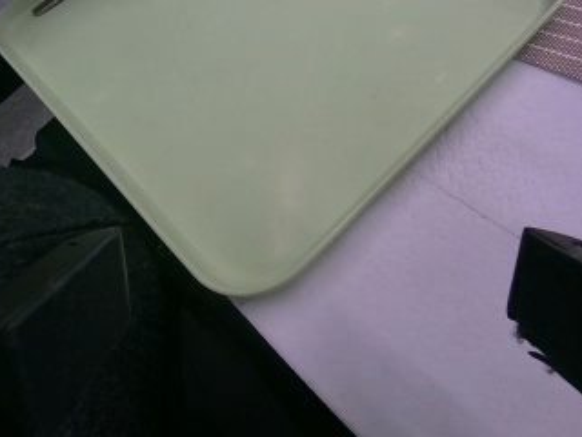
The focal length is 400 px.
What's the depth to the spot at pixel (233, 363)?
Depth: 19.5 centimetres.
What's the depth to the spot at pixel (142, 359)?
Depth: 19.7 centimetres.
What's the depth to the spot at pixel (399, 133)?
Depth: 21.1 centimetres.
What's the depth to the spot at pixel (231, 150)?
Depth: 23.0 centimetres.
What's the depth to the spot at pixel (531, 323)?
Depth: 9.1 centimetres.
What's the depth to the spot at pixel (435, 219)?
Depth: 18.8 centimetres.
